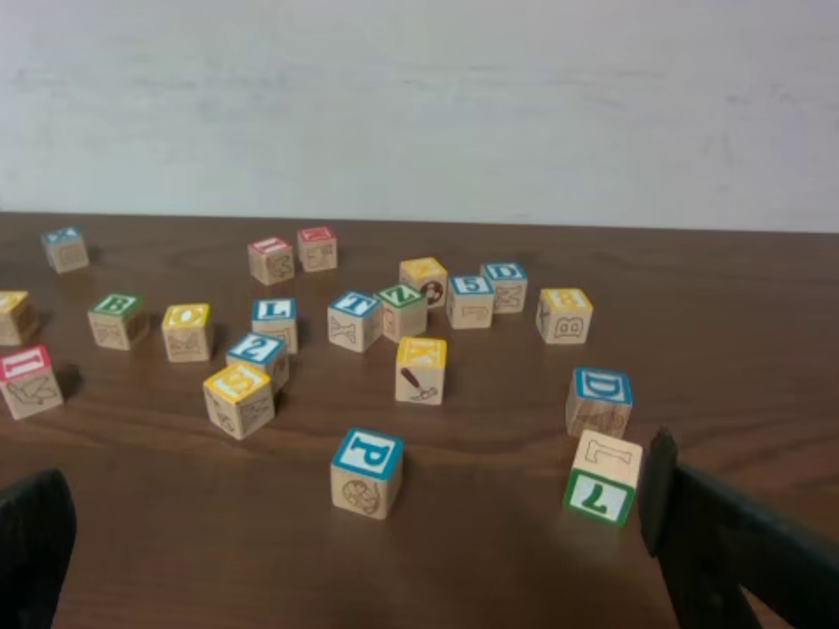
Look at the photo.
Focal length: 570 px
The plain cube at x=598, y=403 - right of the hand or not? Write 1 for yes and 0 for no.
1
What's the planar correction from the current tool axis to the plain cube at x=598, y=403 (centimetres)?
right: 13.6 cm / down: 10.8 cm
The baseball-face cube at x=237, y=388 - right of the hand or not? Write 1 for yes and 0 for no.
0
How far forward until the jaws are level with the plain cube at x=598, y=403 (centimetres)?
19.8 cm
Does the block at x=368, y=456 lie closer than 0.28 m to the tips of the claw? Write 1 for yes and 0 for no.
1
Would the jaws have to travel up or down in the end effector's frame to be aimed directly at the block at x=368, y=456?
down
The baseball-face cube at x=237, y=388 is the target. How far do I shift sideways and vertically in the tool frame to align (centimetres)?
left: 6.9 cm / down: 10.6 cm
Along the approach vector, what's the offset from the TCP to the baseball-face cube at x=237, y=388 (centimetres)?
21.1 cm
